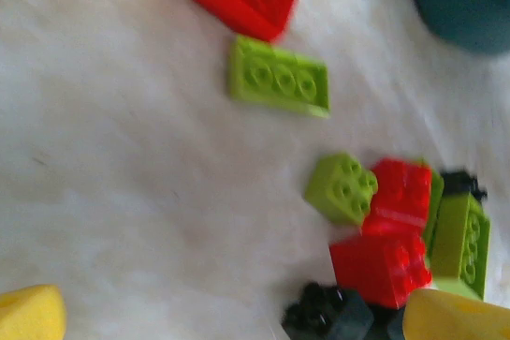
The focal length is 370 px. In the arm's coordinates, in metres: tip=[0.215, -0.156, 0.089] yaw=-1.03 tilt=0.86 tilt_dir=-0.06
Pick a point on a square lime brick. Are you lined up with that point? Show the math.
Square lime brick: at (460, 241)
Where the gripper would land if it went straight down: (135, 284)
Error right in the picture: about 0.194 m
Error up in the picture: about 0.021 m
Picture right, in the arm's axes = (cos(yaw), sin(yaw)) = (cos(-1.03), sin(-1.03)) = (0.515, -0.857)
Picture up, in the arm's axes = (-sin(yaw), cos(yaw)) = (0.857, 0.515)
Move = error right * picture right + error up * picture up = 0.194 * (0.515, -0.857) + 0.021 * (0.857, 0.515) = (0.118, -0.155) m
Target = tip + move = (0.215, -0.156) + (0.118, -0.155) = (0.333, -0.311) m
Distance to move = sqrt(0.118^2 + (-0.155)^2) = 0.195 m
Lined up (within 0.02 m)? 0.195 >= 0.02, so no
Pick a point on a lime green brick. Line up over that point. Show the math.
Lime green brick: at (273, 77)
Where the gripper would land if it went straight down: (135, 284)
Error right in the picture: about 0.066 m
Error up in the picture: about 0.108 m
Picture right, in the arm's axes = (cos(yaw), sin(yaw)) = (cos(-1.03), sin(-1.03)) = (0.515, -0.857)
Picture up, in the arm's axes = (-sin(yaw), cos(yaw)) = (0.857, 0.515)
Move = error right * picture right + error up * picture up = 0.066 * (0.515, -0.857) + 0.108 * (0.857, 0.515) = (0.127, -0.001) m
Target = tip + move = (0.215, -0.156) + (0.127, -0.001) = (0.342, -0.157) m
Distance to move = sqrt(0.127^2 + (-0.001)^2) = 0.127 m
Lined up to begin with (within 0.02 m)? 0.127 >= 0.02, so no
